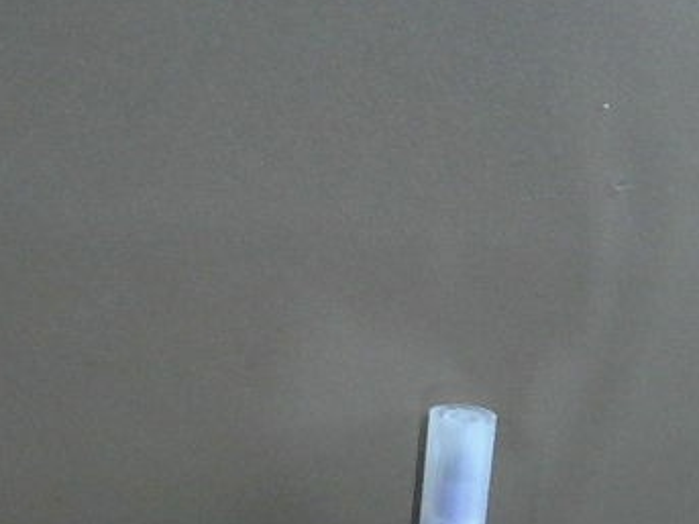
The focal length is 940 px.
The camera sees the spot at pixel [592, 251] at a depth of 215 mm.
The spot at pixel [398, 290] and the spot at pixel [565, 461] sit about 59 mm from each other.
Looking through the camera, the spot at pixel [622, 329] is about 218 mm away.
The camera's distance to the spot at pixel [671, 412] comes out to 222 mm.
